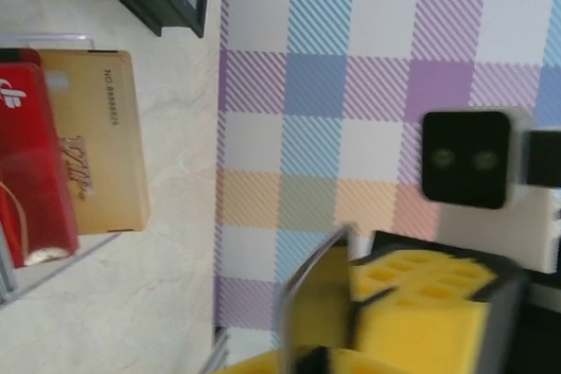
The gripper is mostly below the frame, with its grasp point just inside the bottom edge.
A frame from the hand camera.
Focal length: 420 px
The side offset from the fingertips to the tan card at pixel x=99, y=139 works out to 9.8 cm left.
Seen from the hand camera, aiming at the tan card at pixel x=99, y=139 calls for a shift up.
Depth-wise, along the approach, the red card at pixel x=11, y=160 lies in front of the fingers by 9.1 cm.
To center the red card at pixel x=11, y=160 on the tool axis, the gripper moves 11.9 cm left and 1.9 cm up.
